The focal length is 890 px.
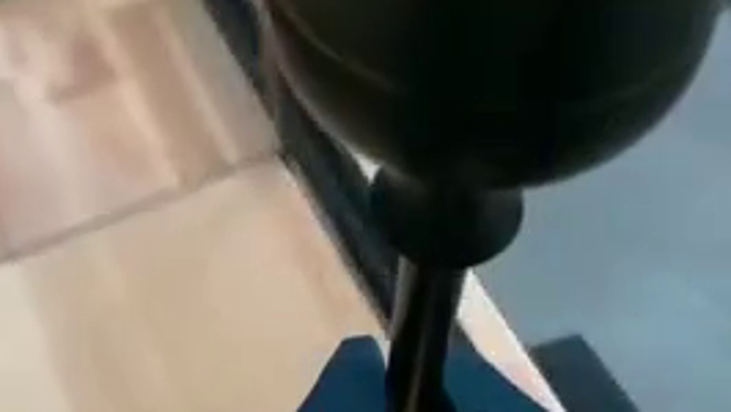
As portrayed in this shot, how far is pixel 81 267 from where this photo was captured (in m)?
0.339

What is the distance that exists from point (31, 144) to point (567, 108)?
1.347 feet

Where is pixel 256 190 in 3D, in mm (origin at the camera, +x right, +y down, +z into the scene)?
(-44, -6, 359)

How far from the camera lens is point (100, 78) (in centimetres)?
46.3

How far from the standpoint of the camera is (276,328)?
0.322 meters

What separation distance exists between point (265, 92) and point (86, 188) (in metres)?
0.099

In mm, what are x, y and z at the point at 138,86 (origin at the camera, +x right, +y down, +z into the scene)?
(-117, -61, 459)

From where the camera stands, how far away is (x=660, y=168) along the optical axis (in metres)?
1.492

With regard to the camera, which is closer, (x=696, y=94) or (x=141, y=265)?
(x=141, y=265)

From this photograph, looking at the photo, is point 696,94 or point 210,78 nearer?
point 210,78

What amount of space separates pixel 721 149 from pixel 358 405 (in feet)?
5.088

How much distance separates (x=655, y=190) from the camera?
4.804 feet

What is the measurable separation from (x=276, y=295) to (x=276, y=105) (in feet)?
0.433

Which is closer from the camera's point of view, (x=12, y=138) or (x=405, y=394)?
(x=405, y=394)

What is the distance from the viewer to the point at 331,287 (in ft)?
1.087

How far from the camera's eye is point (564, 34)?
0.065 metres

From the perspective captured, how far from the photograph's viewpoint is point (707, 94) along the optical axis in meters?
1.590

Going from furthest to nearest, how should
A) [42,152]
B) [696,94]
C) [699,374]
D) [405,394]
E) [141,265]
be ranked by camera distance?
[696,94], [699,374], [42,152], [141,265], [405,394]

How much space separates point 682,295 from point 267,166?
1115 mm

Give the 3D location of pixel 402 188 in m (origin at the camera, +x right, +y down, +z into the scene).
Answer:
(0.003, -0.002, 0.082)

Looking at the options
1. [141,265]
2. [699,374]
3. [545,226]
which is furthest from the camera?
[545,226]

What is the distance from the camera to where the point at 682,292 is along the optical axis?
134.8cm
